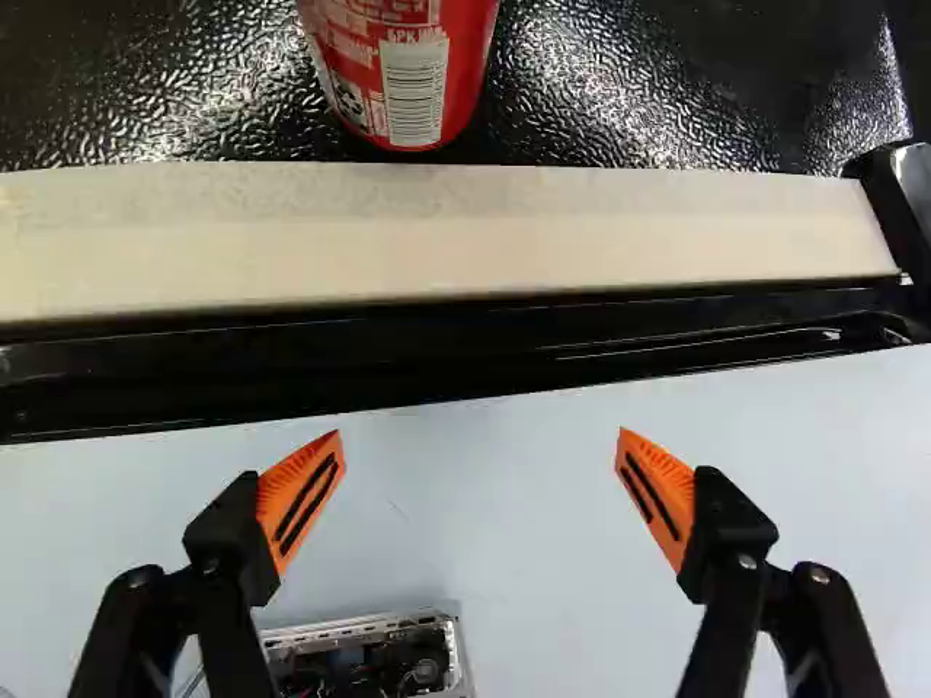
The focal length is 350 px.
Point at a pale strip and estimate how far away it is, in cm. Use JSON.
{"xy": [169, 236], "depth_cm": 11.1}
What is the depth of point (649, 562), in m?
1.011
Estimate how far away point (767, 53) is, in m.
0.170
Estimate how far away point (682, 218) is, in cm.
14.9
